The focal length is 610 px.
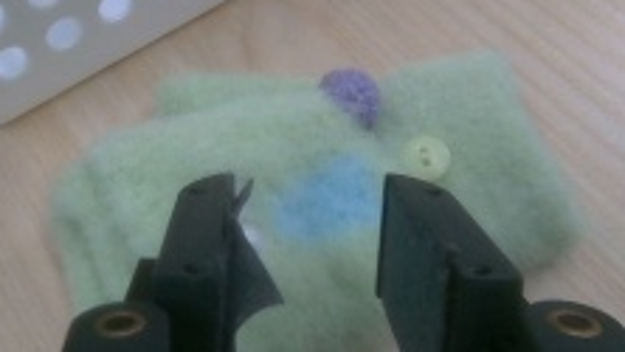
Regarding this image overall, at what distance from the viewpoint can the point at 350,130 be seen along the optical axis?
0.154 metres

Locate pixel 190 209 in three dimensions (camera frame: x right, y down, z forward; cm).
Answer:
(-1.8, 0.5, 8.9)

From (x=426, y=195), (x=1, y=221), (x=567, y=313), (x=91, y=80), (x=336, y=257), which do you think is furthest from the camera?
(x=91, y=80)

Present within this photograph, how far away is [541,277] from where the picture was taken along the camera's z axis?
0.148 m

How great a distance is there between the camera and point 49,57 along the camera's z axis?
15.0 centimetres

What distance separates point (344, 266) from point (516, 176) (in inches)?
2.33

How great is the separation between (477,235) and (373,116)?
80mm

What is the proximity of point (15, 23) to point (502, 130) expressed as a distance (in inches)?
4.86

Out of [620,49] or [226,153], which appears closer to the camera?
[226,153]

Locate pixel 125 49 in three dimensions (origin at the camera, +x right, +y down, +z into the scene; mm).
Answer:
(-52, -35, 166)

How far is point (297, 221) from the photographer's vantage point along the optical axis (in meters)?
0.130

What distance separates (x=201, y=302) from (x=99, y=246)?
0.072 m

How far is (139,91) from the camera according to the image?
0.168 meters

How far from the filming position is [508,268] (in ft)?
0.247

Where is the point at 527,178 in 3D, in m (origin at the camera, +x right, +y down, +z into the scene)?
(0.054, 0.001, 0.160)

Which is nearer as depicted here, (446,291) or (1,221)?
(446,291)

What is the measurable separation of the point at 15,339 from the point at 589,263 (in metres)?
0.135

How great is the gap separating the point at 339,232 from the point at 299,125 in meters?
0.031

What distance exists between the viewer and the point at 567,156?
6.51 inches

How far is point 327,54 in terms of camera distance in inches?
6.98

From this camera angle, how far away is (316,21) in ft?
0.602

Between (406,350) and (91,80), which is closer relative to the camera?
(406,350)

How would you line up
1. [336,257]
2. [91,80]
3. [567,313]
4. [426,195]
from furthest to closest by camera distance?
[91,80] → [336,257] → [426,195] → [567,313]
